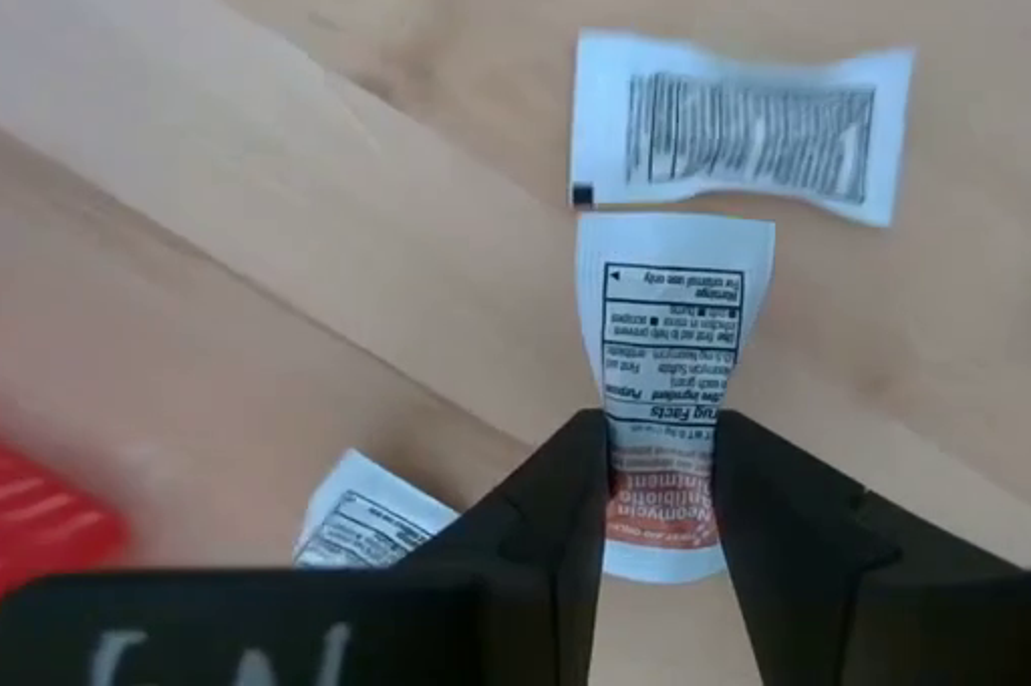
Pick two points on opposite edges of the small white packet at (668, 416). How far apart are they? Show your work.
True size ≈ 6.3 cm
Endpoints: (664, 583), (675, 215)
Apparent size = √((675 - 664)² + (583 - 215)²) = 368 px
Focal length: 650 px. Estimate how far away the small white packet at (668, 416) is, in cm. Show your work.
Depth = focal length · true size / apparent size = 650 · 6.3 / 368 = 11.1 cm
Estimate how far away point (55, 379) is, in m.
0.143
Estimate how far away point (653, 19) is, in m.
0.130
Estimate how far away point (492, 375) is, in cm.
14.3
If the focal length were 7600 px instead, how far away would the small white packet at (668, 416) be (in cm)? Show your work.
Depth = focal length · true size / apparent size = 7600 · 6.3 / 368 = 130.1 cm
